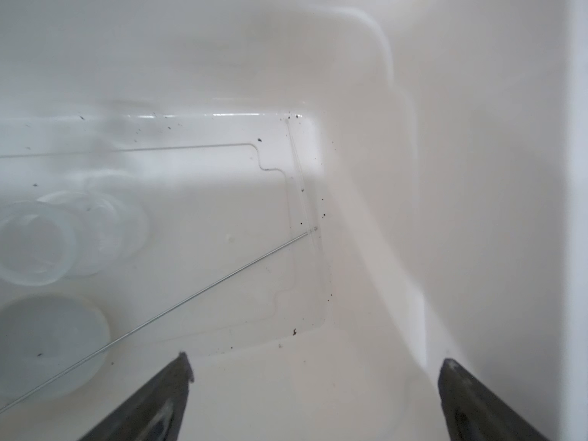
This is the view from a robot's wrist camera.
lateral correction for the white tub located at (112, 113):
Left: 13.6 cm
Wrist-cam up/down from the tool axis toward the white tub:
Up
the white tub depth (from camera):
17.7 cm
